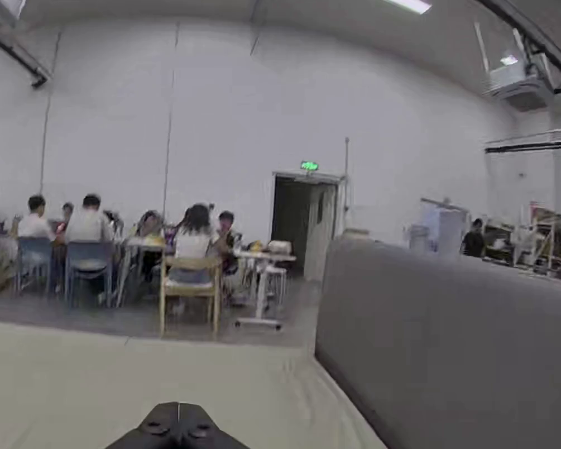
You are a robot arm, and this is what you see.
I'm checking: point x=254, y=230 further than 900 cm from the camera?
no
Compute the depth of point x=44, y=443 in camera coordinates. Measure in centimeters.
45 cm
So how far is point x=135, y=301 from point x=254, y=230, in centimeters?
313 cm
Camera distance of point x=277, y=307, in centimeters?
432 cm
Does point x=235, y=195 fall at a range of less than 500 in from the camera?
yes
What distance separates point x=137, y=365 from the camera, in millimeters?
969 mm
